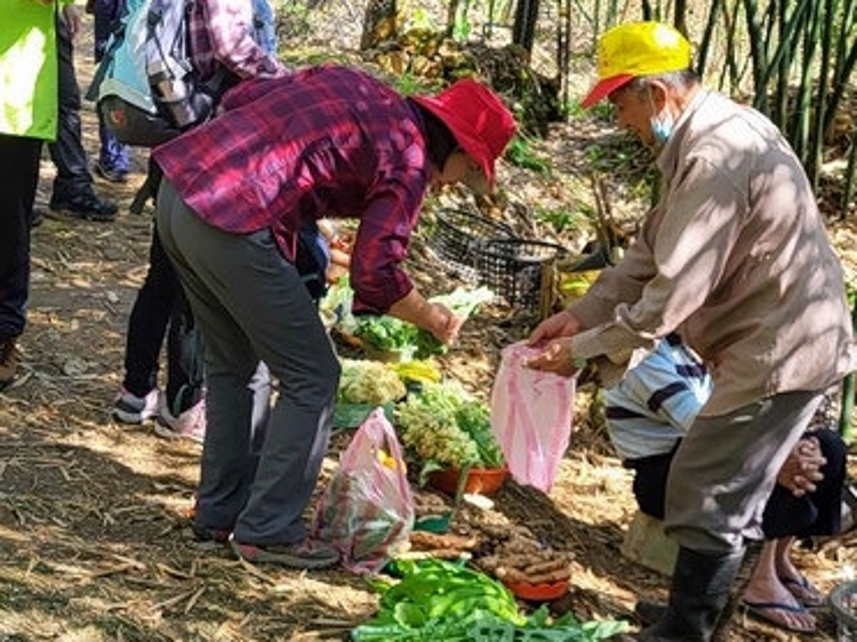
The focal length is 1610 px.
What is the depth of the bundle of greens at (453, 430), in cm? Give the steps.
Edge pixels: (391, 420), (489, 420)
Actual size ≈ 32.1 cm
Size in the image = 489 − 391 = 98 px
Distance from the camera = focal length × actual size ÷ size in the image = 1610 × 32.1 ÷ 98 = 527.4 cm
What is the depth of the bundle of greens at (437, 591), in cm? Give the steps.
Edge pixels: (369, 623), (523, 622)
Actual size ≈ 38.4 cm
Size in the image = √((523 − 369)² + (623 − 622)²) = 154 px
Distance from the camera = focal length × actual size ÷ size in the image = 1610 × 38.4 ÷ 154 = 401.5 cm
